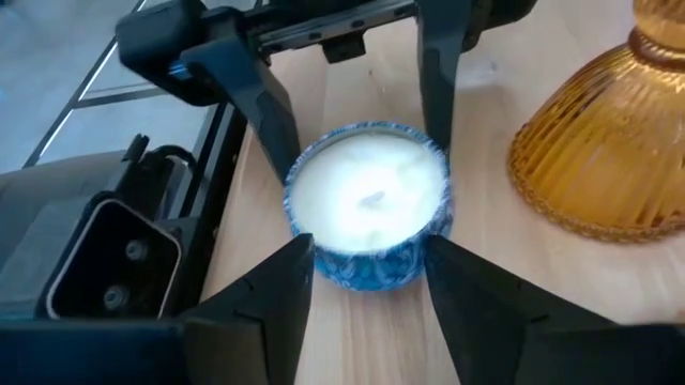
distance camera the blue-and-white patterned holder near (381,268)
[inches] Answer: Seen from the camera, the blue-and-white patterned holder near (381,268) lies at a depth of 4.2 in.
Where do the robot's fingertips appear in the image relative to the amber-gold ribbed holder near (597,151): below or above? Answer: In the image, the robot's fingertips are below the amber-gold ribbed holder near (597,151).
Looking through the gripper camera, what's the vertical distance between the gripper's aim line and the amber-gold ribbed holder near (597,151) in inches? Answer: For the arm to point straight at the amber-gold ribbed holder near (597,151), its up/down shift in the gripper's own frame is 1.1 in up.
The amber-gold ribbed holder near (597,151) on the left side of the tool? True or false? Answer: false
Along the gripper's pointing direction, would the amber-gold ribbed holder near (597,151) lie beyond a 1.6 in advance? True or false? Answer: false
